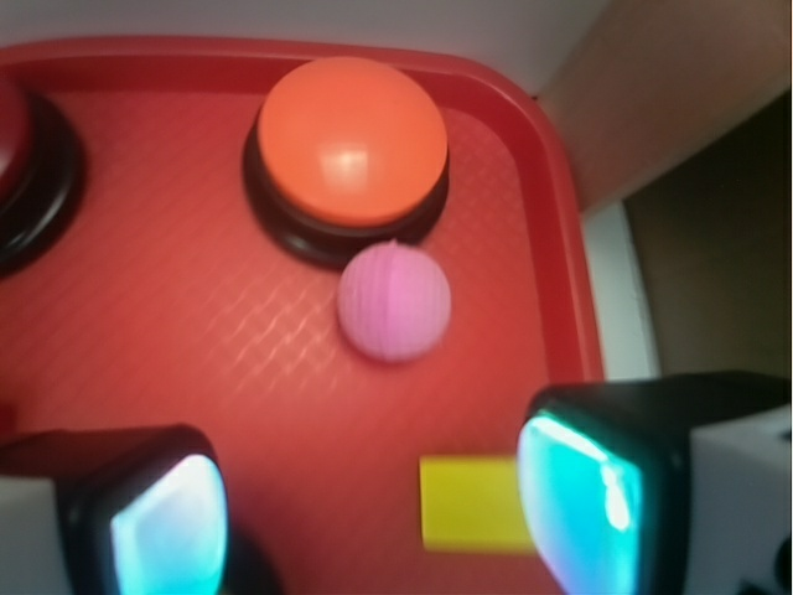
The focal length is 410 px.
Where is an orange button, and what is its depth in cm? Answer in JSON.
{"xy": [353, 143], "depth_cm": 14.4}
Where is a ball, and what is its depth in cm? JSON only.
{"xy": [394, 294], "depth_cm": 13.6}
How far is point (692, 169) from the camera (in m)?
0.167
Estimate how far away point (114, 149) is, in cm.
16.5
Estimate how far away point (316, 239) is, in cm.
15.3
